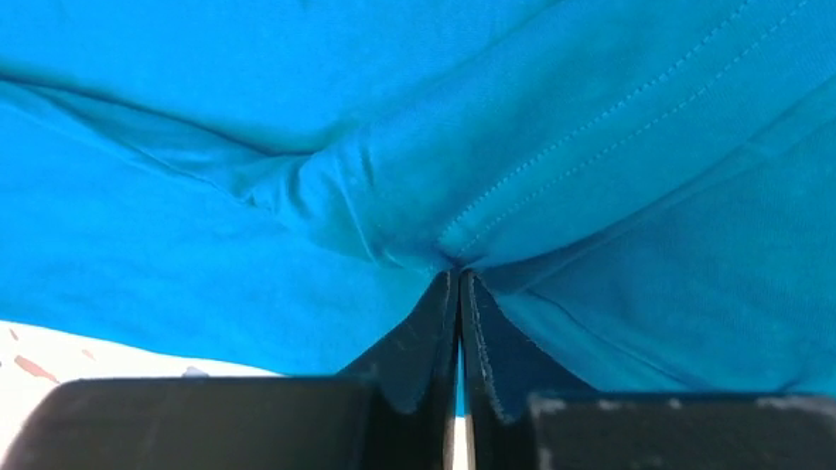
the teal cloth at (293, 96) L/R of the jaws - Left.
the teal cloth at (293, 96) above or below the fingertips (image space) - Above.
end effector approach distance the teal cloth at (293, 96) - 45 millimetres.
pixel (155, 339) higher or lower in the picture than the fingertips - Lower.
